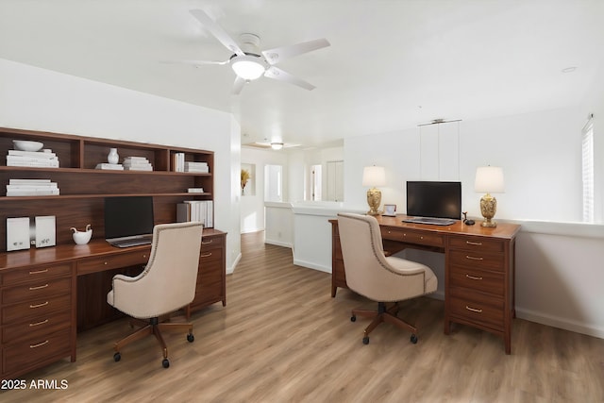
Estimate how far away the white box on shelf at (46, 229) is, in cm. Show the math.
Edge pixels: (45, 215), (44, 247)
Actual span ≈ 26.7 cm
Apparent span = √((45 - 44)² + (247 - 215)²) = 32 px
Focal length ≈ 300 px
Distance = focal length × actual span / apparent span = 300 × 26.7 / 32 = 250.3 cm
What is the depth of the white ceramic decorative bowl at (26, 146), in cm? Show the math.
Edge pixels: (13, 144), (43, 147)
Actual span ≈ 24.4 cm
Apparent span = √((43 - 13)² + (147 - 144)²) = 30 px
Distance = focal length × actual span / apparent span = 300 × 24.4 / 30 = 244.0 cm
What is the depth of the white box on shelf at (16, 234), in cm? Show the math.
Edge pixels: (18, 217), (18, 250)
Actual span ≈ 26.6 cm
Apparent span = 250 - 217 = 33 px
Distance = focal length × actual span / apparent span = 300 × 26.6 / 33 = 241.8 cm
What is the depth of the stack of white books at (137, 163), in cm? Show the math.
Edge pixels: (122, 163), (152, 164)
Actual span ≈ 29.8 cm
Apparent span = √((152 - 122)² + (164 - 163)²) = 30 px
Distance = focal length × actual span / apparent span = 300 × 29.8 / 30 = 298.0 cm
